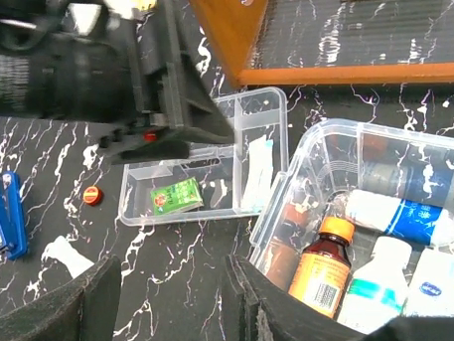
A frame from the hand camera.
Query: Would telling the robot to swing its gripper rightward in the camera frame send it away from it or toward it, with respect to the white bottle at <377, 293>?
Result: Toward it.
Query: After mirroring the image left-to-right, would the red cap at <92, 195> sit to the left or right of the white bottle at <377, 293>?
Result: Right.
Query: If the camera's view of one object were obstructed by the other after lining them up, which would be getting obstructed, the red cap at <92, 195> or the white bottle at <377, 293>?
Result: The red cap.
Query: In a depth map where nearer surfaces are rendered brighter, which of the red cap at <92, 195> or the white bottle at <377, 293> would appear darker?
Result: The red cap.
